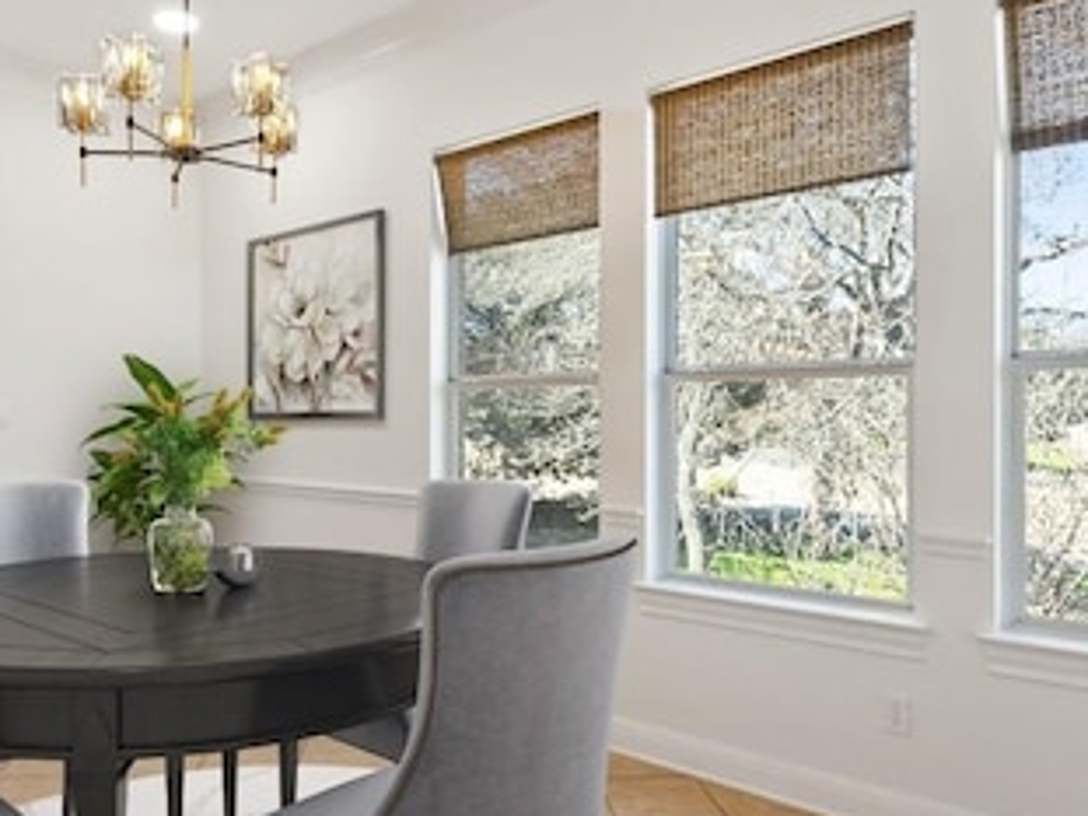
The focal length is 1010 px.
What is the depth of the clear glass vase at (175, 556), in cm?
221.1
